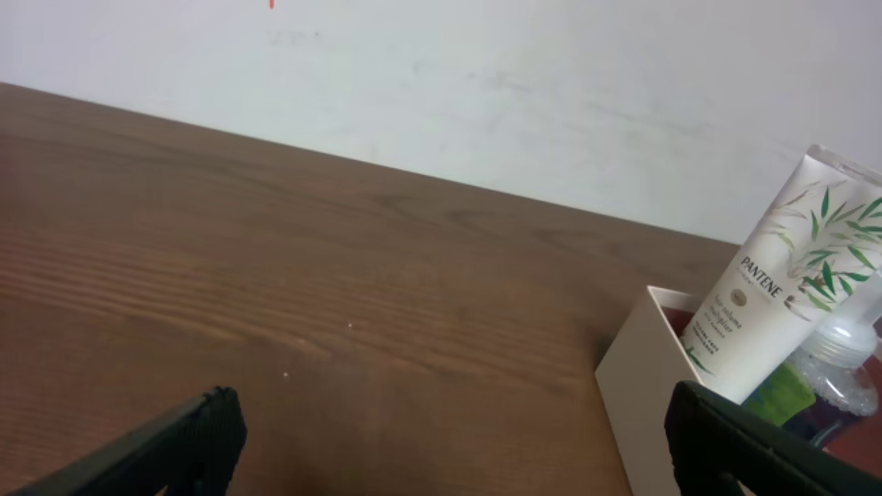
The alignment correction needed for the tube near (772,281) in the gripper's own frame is 176 millimetres to the right and 48 millimetres down.
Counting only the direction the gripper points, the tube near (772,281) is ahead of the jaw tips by 136 millimetres.
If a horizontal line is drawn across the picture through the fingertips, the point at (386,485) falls below it.
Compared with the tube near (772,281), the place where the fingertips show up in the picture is lower.
